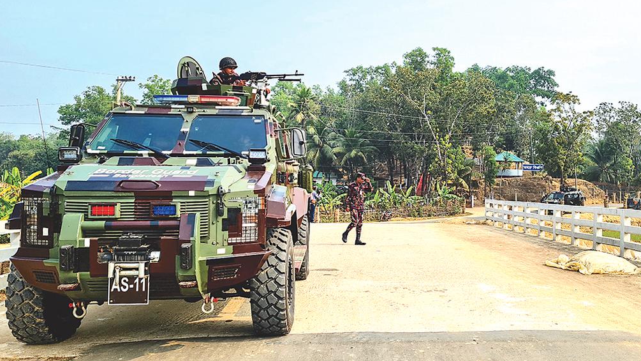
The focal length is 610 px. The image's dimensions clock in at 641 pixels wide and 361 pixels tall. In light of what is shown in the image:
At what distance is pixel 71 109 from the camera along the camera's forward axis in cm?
5784

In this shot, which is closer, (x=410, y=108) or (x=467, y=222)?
(x=467, y=222)

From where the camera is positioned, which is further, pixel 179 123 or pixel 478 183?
pixel 478 183

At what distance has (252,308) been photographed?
5.74 meters

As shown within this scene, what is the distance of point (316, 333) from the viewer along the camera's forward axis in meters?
6.02

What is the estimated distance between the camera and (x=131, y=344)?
582 cm

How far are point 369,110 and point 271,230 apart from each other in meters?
50.5

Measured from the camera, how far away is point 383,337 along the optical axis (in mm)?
5717

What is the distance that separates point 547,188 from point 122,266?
53.1m

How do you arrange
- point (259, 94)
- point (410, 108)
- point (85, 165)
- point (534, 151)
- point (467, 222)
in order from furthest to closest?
point (534, 151)
point (410, 108)
point (467, 222)
point (259, 94)
point (85, 165)

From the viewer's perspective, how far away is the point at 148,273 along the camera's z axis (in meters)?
5.05

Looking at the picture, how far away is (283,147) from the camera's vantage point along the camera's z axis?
7.44m

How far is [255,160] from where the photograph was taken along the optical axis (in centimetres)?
615

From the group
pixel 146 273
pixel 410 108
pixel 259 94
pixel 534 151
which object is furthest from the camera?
pixel 534 151

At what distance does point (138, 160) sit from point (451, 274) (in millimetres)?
5619

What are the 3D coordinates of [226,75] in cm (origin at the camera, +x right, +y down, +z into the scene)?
(-154, -170, 991)

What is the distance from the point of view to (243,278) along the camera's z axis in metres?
5.39

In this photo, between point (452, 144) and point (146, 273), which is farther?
point (452, 144)

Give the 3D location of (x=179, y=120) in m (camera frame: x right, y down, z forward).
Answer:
(-1.61, -0.68, 6.94)

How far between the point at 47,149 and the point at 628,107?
6110 cm

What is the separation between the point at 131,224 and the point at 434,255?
846 centimetres

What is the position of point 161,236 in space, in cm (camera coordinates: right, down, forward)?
(-135, 47, 517)

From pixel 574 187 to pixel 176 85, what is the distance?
52123 millimetres
